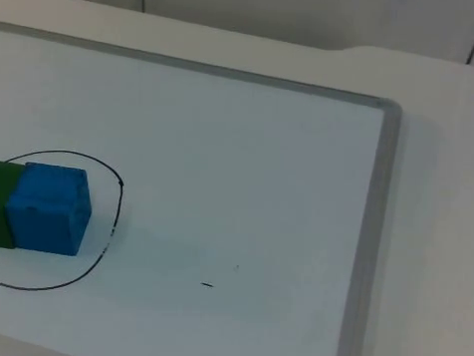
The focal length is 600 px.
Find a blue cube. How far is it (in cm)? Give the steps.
Position in the image: (47, 208)
Edges: (42, 250), (54, 165)
Apparent size = sqrt((54 - 42)^2 + (250 - 165)^2) = 86 px
True size ≈ 6.8 cm
Depth = focal length * true size / apparent size = 600 * 6.8 / 86 = 47.4 cm
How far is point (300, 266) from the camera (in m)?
0.483
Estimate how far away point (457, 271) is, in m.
0.487
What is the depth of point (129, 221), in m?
0.514
